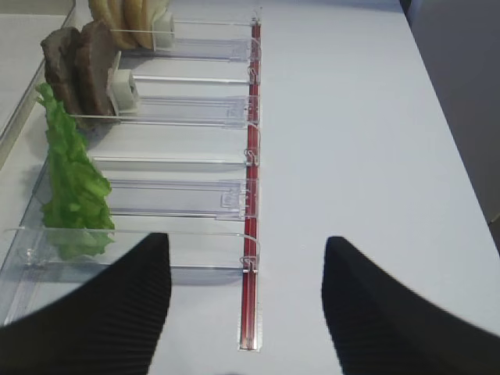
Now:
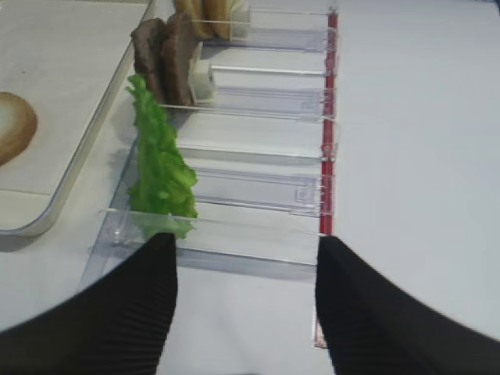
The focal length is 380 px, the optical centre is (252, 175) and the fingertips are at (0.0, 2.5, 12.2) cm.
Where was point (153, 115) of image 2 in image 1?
[61, 124]
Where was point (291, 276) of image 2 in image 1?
[216, 282]
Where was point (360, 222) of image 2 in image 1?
[283, 222]
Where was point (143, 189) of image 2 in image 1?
[55, 204]
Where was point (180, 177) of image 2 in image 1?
[93, 187]
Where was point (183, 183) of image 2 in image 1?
[96, 193]
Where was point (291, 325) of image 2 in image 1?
[217, 331]
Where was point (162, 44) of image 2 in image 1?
[76, 53]
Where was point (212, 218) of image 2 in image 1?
[133, 228]
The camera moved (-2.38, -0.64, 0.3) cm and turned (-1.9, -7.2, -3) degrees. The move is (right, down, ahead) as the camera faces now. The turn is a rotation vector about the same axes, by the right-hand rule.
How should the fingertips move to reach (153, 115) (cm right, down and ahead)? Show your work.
Match in image 1: (61, 124)
Lens distortion: small
With the camera's turn undone = (61, 124) rotated by (1.9, 7.2, 3) degrees = (120, 106)
Parallax in x = 120 − 153 = -33 px
Pixels from centre = 120 − 252 = -132 px
Depth = (focal length × move right − pixels from centre × move ahead) / parallax = (380 × (-2.38) − (-132) × 0.3) / (-33) = (-904.4 − (-39.6)) / (-33) = -864.8 / (-33) = 26.2 cm
Right of the camera = (x − centre x) × depth / focal length = (153 − 252) × 26.2 / 380 = -6.8 cm
Down from the camera = (y − centre y) × depth / focal length = (115 − 175) × 26.2 / 380 = -4.1 cm
From the fingertips = (right, down, depth) − fingertips = (-6.8, -4.1, 26.2) − (0.0, 2.5, 12.2) = (-6.8, -6.6, 14.0) cm
Is that point where the fingertips would close? no
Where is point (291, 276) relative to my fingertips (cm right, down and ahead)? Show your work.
Match in image 1: (216, 282)
Lens distortion: small
With the camera's turn undone = (216, 282) rotated by (1.9, 7.2, 3) degrees = (259, 267)
Parallax in x = 259 − 291 = -32 px
Pixels from centre = 259 − 252 = 7 px
Depth = (focal length × move right − pixels from centre × move ahead) / parallax = (380 × (-2.38) − 7 × 0.3) / (-32) = (-904.4 − 2.1) / (-32) = -906.5 / (-32) = 28.3 cm
Right of the camera = (x − centre x) × depth / focal length = (291 − 252) × 28.3 / 380 = 2.9 cm
Down from the camera = (y − centre y) × depth / focal length = (276 − 175) × 28.3 / 380 = 7.5 cm
From the fingertips = (right, down, depth) − fingertips = (2.9, 7.5, 28.3) − (0.0, 2.5, 12.2) = (2.9, 5.0, 16.1) cm
Is that point where the fingertips would close? no
